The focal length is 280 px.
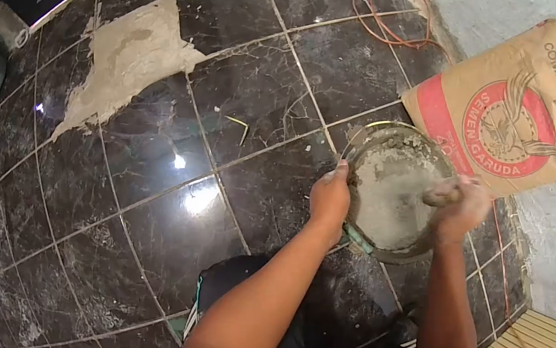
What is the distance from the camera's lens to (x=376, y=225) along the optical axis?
22.44 inches

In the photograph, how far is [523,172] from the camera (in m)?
0.457

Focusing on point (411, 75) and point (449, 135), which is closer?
point (449, 135)

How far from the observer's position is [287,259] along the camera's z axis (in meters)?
0.375

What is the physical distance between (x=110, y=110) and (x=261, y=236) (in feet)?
1.846

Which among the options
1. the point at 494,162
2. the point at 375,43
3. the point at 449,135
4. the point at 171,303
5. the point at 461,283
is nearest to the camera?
the point at 461,283

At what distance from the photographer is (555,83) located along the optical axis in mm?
320

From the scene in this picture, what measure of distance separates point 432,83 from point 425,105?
2.45 inches

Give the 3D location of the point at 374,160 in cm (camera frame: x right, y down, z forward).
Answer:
(20.3, -2.8, 57.3)

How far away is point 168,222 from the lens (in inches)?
27.79

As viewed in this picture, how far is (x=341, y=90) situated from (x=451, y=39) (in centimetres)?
46.4

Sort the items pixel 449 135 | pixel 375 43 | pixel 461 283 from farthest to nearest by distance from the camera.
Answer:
pixel 375 43, pixel 449 135, pixel 461 283

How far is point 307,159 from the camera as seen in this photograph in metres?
0.733

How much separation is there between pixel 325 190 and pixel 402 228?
25.4cm

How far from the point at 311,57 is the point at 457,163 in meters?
0.494

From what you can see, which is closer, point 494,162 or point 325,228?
point 325,228

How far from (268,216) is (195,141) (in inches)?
10.73

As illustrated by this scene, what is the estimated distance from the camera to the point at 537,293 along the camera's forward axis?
691 millimetres

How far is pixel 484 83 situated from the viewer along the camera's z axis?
473mm

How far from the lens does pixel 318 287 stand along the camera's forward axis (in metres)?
0.707

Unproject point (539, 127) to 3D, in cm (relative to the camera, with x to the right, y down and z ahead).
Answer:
(51.0, -8.9, 37.8)

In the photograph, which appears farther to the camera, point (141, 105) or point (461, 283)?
point (141, 105)

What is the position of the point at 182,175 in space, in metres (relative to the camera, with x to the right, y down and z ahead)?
(-0.253, 0.006, 0.718)
